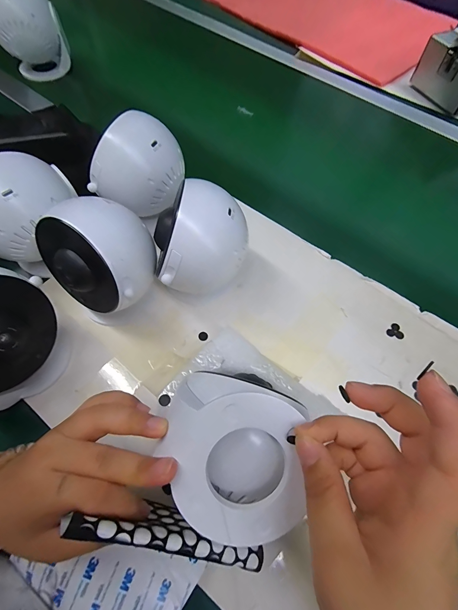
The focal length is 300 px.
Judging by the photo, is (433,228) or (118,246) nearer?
(118,246)

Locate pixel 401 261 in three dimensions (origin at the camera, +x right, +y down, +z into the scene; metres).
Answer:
(0.688, -0.172, 1.165)

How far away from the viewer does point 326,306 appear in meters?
0.348

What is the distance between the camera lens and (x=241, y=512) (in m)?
0.167

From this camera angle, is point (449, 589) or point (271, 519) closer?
point (449, 589)

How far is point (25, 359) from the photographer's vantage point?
0.860ft

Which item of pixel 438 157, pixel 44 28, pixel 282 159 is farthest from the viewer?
pixel 282 159

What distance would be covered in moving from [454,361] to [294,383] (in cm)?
19.1

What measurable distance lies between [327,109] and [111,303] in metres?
1.168

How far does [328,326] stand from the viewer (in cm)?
33.6

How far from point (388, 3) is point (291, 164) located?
1.754ft

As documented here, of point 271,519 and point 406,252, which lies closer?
point 271,519

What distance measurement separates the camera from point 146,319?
1.111 feet

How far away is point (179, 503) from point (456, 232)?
125.8cm

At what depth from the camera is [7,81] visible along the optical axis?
58.9 centimetres

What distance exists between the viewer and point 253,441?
0.197 metres

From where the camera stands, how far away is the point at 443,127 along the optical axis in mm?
561

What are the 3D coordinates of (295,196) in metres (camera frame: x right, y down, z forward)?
(0.296, -0.481, 1.318)

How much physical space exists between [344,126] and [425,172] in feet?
1.098

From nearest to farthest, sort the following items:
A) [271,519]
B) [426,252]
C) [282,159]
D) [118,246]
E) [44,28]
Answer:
[271,519], [118,246], [44,28], [426,252], [282,159]

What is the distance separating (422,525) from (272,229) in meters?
0.321

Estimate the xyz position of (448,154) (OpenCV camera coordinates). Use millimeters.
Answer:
(738, -505, 984)

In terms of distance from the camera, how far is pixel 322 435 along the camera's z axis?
0.515 ft
